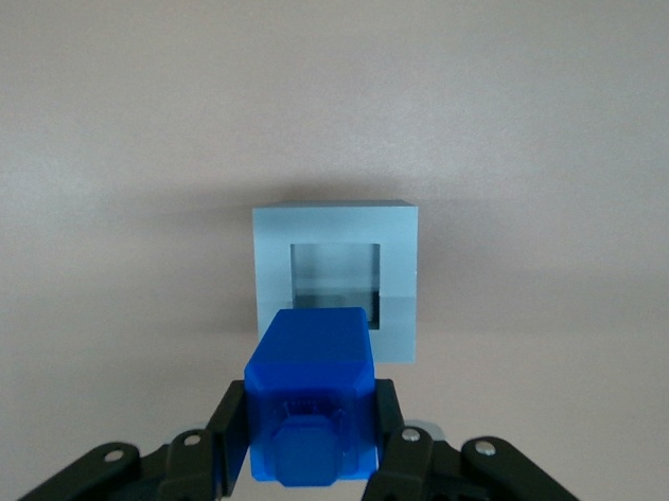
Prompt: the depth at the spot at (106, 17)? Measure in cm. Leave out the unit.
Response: 28.9

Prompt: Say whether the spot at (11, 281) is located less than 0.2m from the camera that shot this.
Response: Nope.

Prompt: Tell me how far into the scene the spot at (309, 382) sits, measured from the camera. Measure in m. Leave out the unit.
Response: 0.139

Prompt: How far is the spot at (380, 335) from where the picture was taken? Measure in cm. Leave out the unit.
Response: 23.1

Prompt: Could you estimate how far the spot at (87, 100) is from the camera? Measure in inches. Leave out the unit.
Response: 11.7

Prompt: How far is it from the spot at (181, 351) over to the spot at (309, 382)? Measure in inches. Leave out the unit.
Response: 8.5

